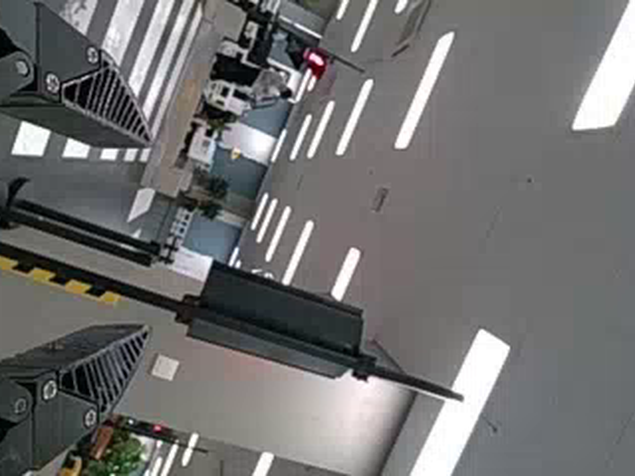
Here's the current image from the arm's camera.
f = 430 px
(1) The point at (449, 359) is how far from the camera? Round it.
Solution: 2.6 m.
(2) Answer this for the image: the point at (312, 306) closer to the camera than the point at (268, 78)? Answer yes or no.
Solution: Yes.
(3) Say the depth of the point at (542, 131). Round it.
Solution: 2.5 m.
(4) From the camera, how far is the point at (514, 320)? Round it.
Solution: 2.2 m.
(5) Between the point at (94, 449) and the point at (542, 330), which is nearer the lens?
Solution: The point at (542, 330).
